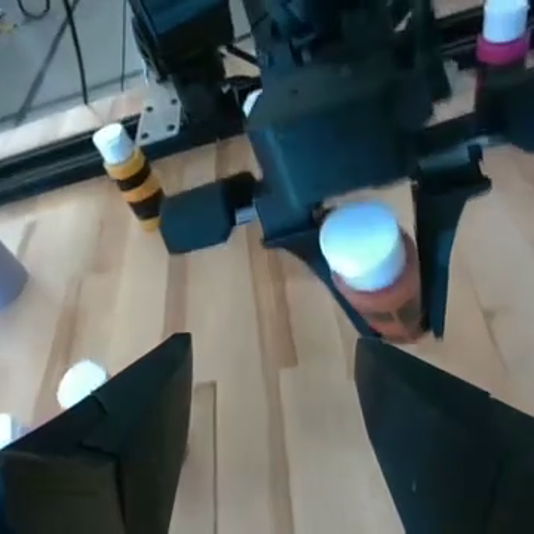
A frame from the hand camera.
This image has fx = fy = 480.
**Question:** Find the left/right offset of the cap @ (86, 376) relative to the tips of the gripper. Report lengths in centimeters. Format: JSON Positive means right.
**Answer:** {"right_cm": -8.2}

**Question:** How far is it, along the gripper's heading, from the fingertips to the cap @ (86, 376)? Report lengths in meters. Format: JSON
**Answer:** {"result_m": 0.109}

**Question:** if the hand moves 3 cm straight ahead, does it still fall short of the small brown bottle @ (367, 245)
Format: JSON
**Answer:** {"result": true}

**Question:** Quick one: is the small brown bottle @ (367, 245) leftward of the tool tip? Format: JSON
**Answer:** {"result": false}

